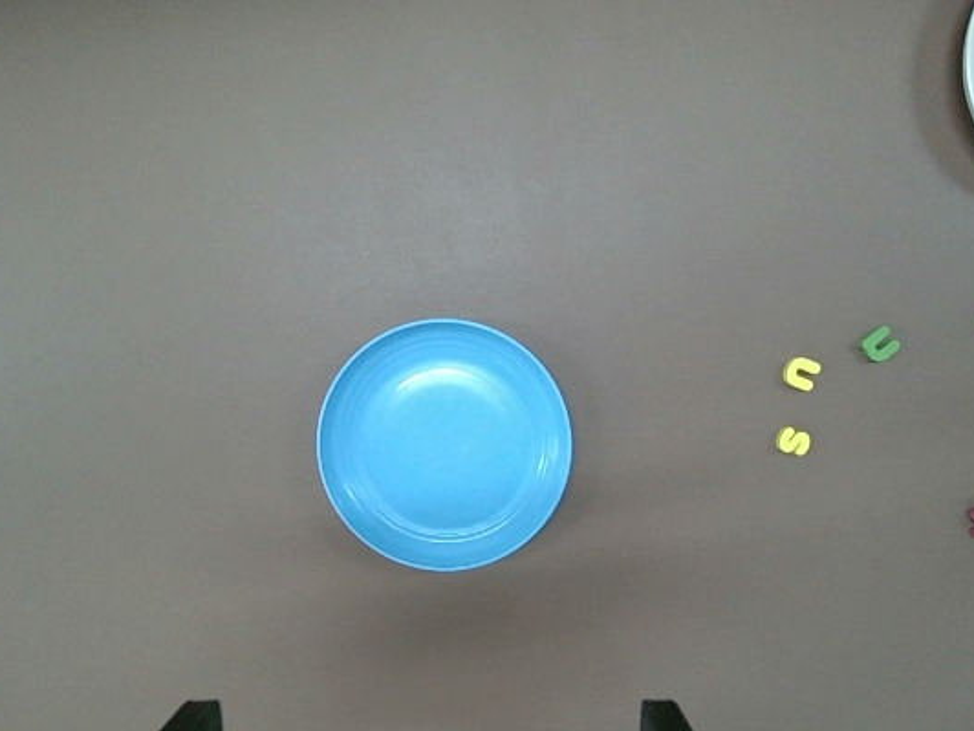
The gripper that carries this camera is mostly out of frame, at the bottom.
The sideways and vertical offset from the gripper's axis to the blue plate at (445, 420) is 1 inch left and 2 inches up.
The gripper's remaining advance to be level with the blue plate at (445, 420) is 16 inches.
